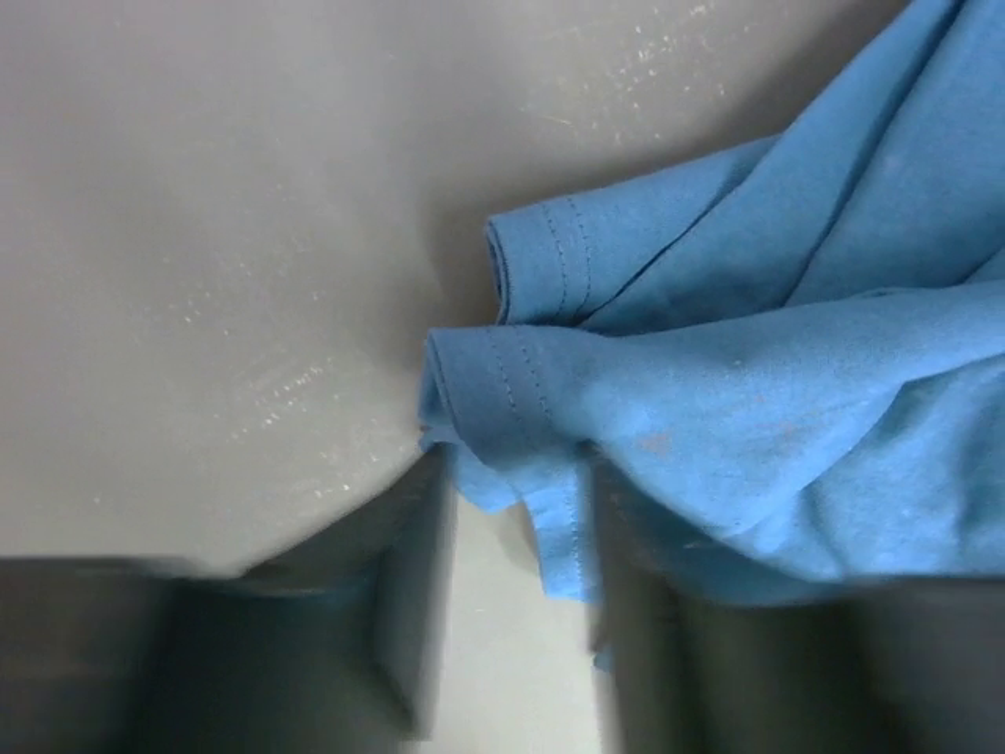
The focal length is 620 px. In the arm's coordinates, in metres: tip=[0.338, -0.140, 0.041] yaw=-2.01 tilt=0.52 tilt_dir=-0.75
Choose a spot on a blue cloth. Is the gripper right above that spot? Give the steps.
Blue cloth: at (765, 321)
Going straight down, the gripper lands at: (514, 456)
Offset right in the picture: about 0.057 m
Offset up in the picture: about 0.032 m
Picture right, in the arm's axes = (cos(yaw), sin(yaw)) = (cos(-2.01), sin(-2.01)) = (-0.425, -0.905)
Picture up, in the arm's axes = (-sin(yaw), cos(yaw)) = (0.905, -0.425)
Move = offset right * picture right + offset up * picture up = 0.057 * (-0.425, -0.905) + 0.032 * (0.905, -0.425) = (0.005, -0.065) m
New position = tip + move = (0.338, -0.140) + (0.005, -0.065) = (0.343, -0.205) m
Distance to move = sqrt(0.005^2 + (-0.065)^2) = 0.065 m
Lined up (within 0.02 m)? 0.065 >= 0.02, so no
